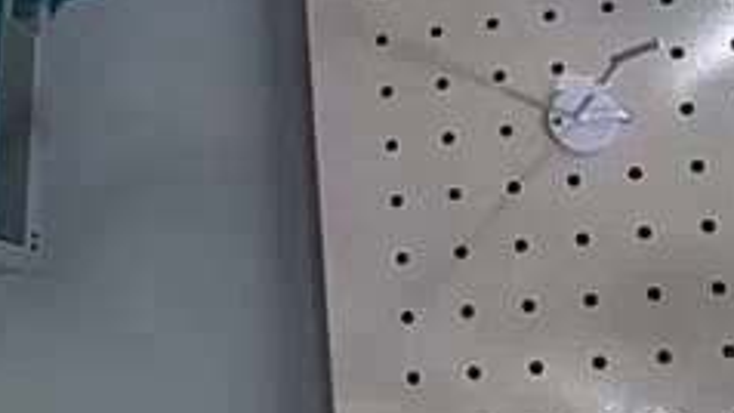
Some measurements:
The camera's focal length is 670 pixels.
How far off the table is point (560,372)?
Roughly 2.8 centimetres

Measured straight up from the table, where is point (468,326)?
Roughly 2.8 centimetres

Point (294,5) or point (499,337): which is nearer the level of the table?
Point (294,5)

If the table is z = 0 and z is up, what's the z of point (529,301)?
Roughly 2.6 centimetres

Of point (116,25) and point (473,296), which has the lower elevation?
Point (116,25)

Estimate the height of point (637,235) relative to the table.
Roughly 2.8 centimetres

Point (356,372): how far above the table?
Roughly 2.9 centimetres

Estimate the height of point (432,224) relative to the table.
Roughly 2.8 centimetres

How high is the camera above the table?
Roughly 35.7 centimetres

